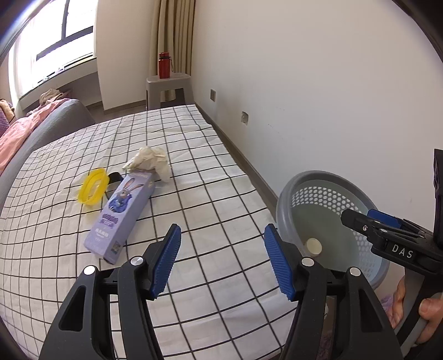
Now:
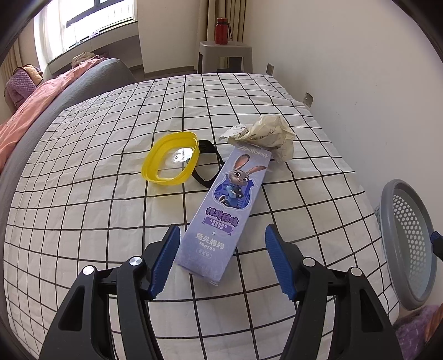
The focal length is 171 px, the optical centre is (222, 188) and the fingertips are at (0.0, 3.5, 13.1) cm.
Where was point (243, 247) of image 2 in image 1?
[130, 241]
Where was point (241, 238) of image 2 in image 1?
[129, 234]
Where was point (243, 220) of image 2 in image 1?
[120, 219]
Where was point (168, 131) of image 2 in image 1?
[98, 168]
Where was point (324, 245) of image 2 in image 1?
[196, 239]
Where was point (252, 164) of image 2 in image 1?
[134, 184]
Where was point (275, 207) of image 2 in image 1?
[157, 213]
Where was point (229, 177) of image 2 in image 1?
[118, 194]
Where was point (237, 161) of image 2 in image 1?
[126, 183]
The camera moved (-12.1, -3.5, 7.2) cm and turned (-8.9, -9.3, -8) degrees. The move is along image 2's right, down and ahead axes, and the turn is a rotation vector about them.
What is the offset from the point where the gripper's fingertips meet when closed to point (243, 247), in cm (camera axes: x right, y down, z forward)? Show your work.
In image 1: (130, 241)
Lens distortion: too large to triangulate
Depth by eye ≈ 16.1 cm
Right of the camera ≈ 2.1 cm
Down from the camera ≈ 5.8 cm
From the fingertips = (right, down, depth) - fingertips = (2.1, 5.8, 16.1) - (0.0, 3.5, 13.1) = (2.1, 2.3, 3.0) cm
Between the fingers? no
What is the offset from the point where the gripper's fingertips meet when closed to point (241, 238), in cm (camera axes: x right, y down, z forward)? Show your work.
In image 1: (129, 234)
Lens distortion: too large to triangulate
Depth by eye ≈ 16.6 cm
Right of the camera ≈ 1.9 cm
Down from the camera ≈ 5.0 cm
From the fingertips = (right, down, depth) - fingertips = (1.9, 5.0, 16.6) - (0.0, 3.5, 13.1) = (1.9, 1.5, 3.5) cm
Between the fingers? no
